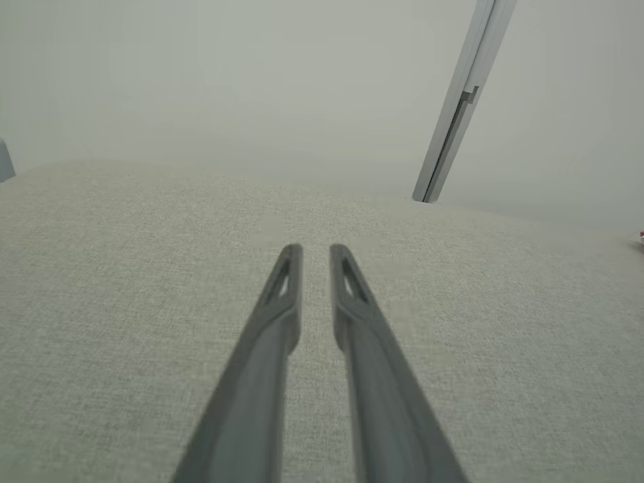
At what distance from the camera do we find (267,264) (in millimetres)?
284

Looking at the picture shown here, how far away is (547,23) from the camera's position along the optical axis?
581 mm

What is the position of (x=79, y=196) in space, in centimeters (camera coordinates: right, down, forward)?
(-26.1, -4.8, 34.8)

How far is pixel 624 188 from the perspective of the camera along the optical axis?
752 millimetres

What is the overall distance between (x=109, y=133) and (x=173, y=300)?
0.686m

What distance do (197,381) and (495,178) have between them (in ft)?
2.541

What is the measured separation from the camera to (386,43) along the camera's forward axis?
61.3 centimetres

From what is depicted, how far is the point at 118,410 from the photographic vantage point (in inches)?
6.89

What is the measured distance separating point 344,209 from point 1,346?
1.049 feet

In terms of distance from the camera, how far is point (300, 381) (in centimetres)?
20.1

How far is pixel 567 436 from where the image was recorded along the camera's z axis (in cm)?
19.9

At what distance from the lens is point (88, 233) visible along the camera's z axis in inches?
11.48

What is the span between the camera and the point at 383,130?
704 millimetres

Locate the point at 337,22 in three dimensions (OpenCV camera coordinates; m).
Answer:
(0.030, -0.412, 0.597)

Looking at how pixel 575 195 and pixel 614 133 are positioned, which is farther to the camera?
pixel 575 195

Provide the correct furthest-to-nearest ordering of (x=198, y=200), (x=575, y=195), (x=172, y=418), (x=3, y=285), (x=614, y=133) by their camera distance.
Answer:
(x=575, y=195) > (x=614, y=133) > (x=198, y=200) > (x=3, y=285) > (x=172, y=418)

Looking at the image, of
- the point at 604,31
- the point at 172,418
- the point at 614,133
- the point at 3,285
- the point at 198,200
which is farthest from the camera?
the point at 614,133

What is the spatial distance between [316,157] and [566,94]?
537 millimetres

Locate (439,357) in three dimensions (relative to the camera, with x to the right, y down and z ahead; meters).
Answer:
(0.082, 0.081, 0.230)

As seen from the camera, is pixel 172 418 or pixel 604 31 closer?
pixel 172 418

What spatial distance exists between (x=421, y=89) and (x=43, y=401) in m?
0.716

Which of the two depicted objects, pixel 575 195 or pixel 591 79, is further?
pixel 575 195

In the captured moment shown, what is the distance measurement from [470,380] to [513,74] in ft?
2.163
